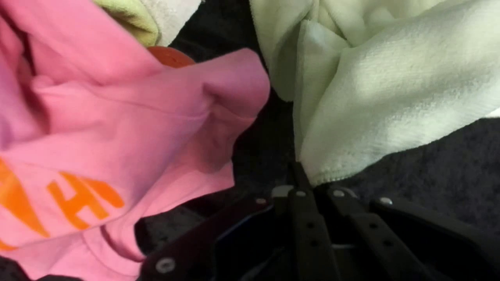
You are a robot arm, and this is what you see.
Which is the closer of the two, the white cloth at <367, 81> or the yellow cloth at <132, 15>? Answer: The white cloth
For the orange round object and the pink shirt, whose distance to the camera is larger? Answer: The orange round object
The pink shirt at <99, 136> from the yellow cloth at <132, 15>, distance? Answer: 12.5 centimeters
